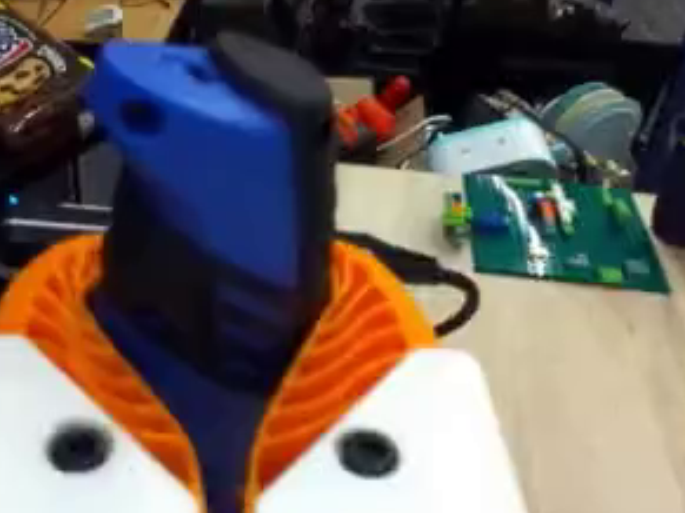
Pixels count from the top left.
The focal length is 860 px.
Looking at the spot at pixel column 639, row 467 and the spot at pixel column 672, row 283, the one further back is the spot at pixel column 672, row 283.
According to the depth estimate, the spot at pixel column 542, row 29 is 241.4 centimeters from the camera.
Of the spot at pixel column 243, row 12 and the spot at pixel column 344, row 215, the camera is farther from the spot at pixel column 243, row 12.
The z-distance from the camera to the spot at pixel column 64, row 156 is 83.5 centimeters.
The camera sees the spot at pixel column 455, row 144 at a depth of 101.9 centimeters.
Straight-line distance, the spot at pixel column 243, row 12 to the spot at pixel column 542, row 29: 87.9 centimeters.
